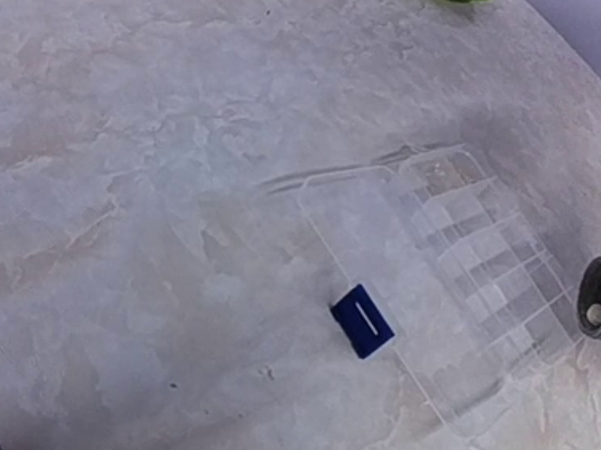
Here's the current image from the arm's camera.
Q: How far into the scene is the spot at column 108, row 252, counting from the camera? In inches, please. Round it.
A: About 8 inches
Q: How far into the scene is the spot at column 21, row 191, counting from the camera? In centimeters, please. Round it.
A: About 20 centimeters
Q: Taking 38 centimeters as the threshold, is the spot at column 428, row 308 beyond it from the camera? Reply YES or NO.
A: NO
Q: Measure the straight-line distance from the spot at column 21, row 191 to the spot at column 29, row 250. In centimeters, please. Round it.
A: About 3 centimeters
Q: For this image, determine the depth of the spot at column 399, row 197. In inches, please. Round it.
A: About 12 inches
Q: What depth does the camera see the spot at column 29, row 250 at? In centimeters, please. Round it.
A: About 19 centimeters
